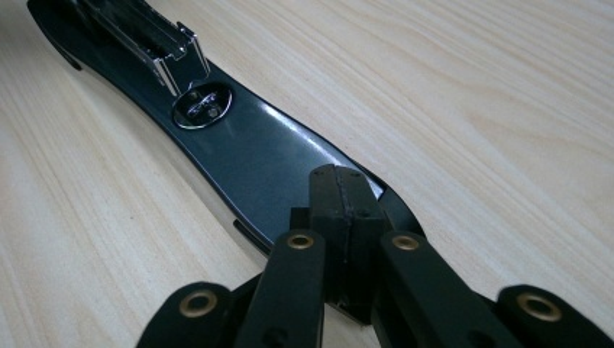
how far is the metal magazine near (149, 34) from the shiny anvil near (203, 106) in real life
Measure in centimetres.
Estimated: 3.3cm.

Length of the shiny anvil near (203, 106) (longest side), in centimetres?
Estimated 2.7cm.

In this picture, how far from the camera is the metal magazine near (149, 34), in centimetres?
12.2cm or so.

